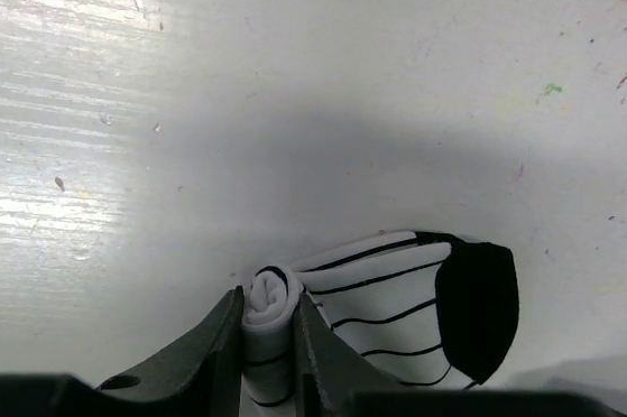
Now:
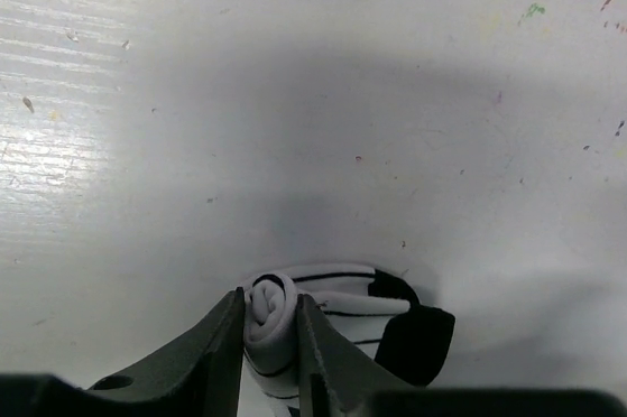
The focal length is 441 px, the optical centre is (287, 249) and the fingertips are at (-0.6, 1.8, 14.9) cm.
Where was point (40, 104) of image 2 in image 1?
[71, 184]
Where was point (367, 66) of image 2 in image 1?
[388, 142]
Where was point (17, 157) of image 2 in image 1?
[45, 233]
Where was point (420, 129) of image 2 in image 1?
[442, 202]
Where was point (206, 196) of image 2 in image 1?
[228, 269]
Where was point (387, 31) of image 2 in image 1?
[408, 110]
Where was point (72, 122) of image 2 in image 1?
[100, 200]
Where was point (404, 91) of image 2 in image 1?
[425, 165]
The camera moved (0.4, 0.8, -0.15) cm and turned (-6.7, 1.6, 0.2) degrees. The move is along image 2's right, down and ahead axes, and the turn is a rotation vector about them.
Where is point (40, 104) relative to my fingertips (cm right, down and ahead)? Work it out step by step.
In image 1: (71, 184)
Lens distortion: small
Corrected for the turn = (71, 184) rotated by (6.7, -1.6, -0.2) degrees = (50, 130)
Disparity in y = 130 - 104 = 26 px
Pixels from centre = 130 - 249 = -119 px
Depth = (focal length × move down - pixels from centre × move ahead) / disparity = (441 × 0.8 - (-119) × (-0.15)) / 26 = (352.8 - 17.85) / 26 = 334.95 / 26 = 12.9 cm
Right of the camera = (x - centre x) × depth / focal length = (40 - 287) × 12.9 / 441 = -7.2 cm
Down from the camera = (y - centre y) × depth / focal length = (104 - 249) × 12.9 / 441 = -4.2 cm
From the fingertips = (right, down, depth) - fingertips = (-7.2, -4.2, 12.9) - (-0.6, 1.8, 14.9) = (-6.6, -6.0, -2.0) cm
If I closed now, would that point be between the fingertips? no
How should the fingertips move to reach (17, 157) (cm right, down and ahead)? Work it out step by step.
In image 1: (45, 233)
Lens distortion: small
Corrected for the turn = (45, 233) rotated by (6.7, -1.6, -0.2) degrees = (26, 181)
Disparity in y = 181 - 157 = 24 px
Pixels from centre = 181 - 249 = -68 px
Depth = (focal length × move down - pixels from centre × move ahead) / disparity = (441 × 0.8 - (-68) × (-0.15)) / 24 = (352.8 - 10.2) / 24 = 342.6 / 24 = 14.3 cm
Right of the camera = (x - centre x) × depth / focal length = (17 - 287) × 14.3 / 441 = -8.8 cm
Down from the camera = (y - centre y) × depth / focal length = (157 - 249) × 14.3 / 441 = -3.0 cm
From the fingertips = (right, down, depth) - fingertips = (-8.8, -3.0, 14.3) - (-0.6, 1.8, 14.9) = (-8.2, -4.8, -0.6) cm
If I closed now, would that point be between the fingertips? no
